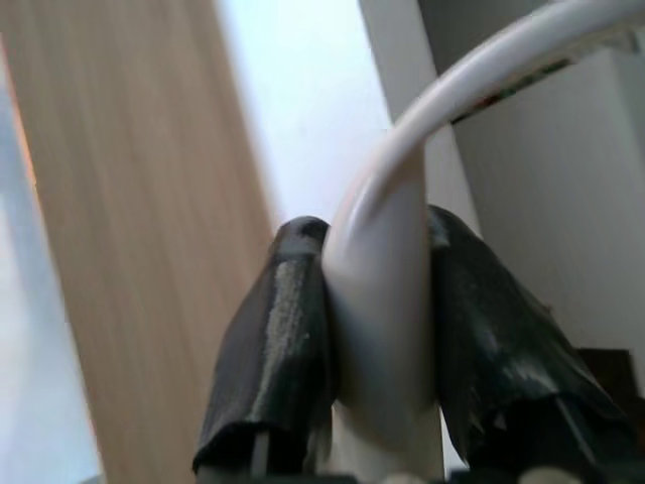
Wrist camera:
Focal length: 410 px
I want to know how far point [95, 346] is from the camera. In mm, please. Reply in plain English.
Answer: The z-distance from the camera to point [95, 346] is 754 mm.
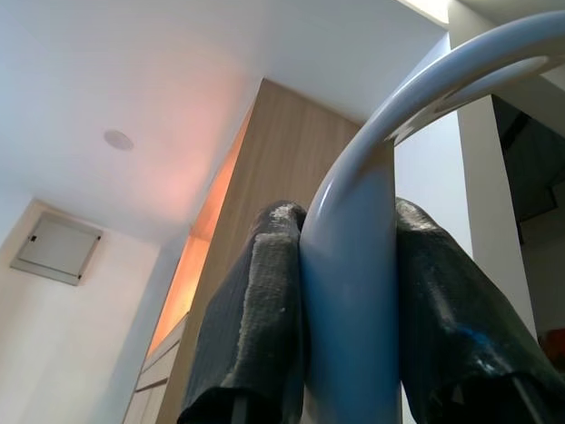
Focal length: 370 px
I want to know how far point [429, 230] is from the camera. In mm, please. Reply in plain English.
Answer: The z-distance from the camera to point [429, 230] is 71 mm.
